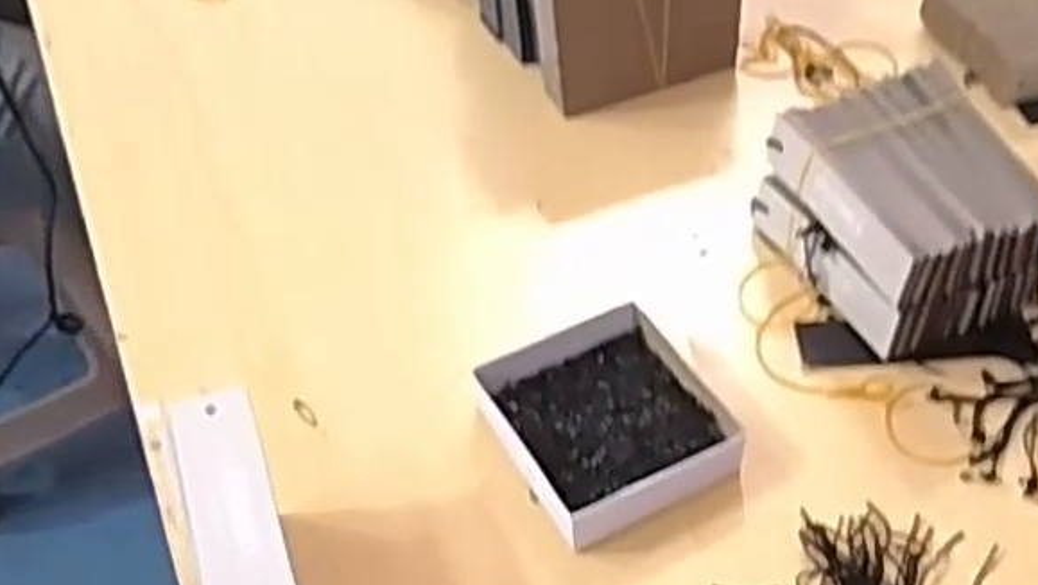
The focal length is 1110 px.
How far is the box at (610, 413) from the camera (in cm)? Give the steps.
Edge pixels: (518, 470), (700, 378)
Physical size ≈ 10.2 cm
Size in the image = sqrt((700 - 518)^2 + (470 - 378)^2) = 204 px
Depth = focal length * physical size / size in the image = 1110 * 10.2 / 204 = 55.5 cm
